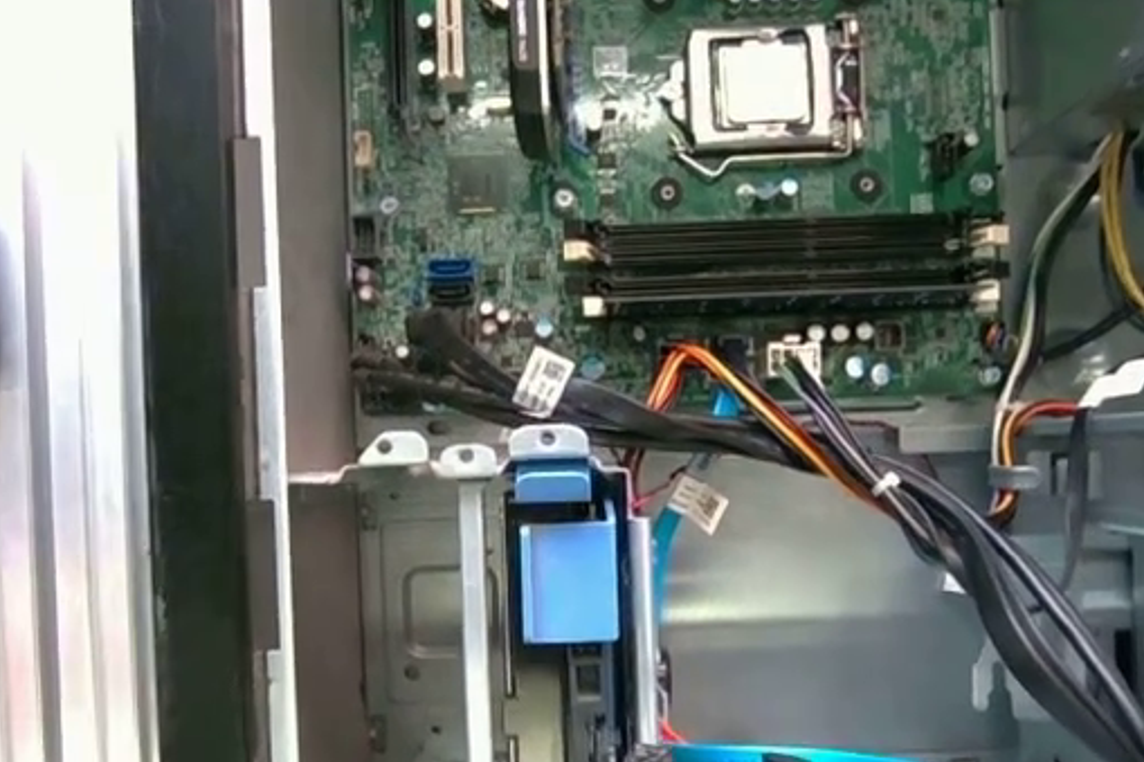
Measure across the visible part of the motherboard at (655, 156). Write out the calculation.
Real size ~ 24.5 cm
Opposite edges: (351, 156), (996, 156)
Apparent size = 996 - 351 = 645 px
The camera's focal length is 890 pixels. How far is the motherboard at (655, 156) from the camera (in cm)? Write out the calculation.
Distance from the camera = focal length * real size / apparent size = 890 * 24.5 / 645 = 33.8 cm
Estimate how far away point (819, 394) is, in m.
0.290
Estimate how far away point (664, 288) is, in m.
0.328
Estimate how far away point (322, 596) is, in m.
0.293
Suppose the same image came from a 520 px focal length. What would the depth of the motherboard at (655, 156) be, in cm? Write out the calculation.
Distance from the camera = focal length * real size / apparent size = 520 * 24.5 / 645 = 19.8 cm
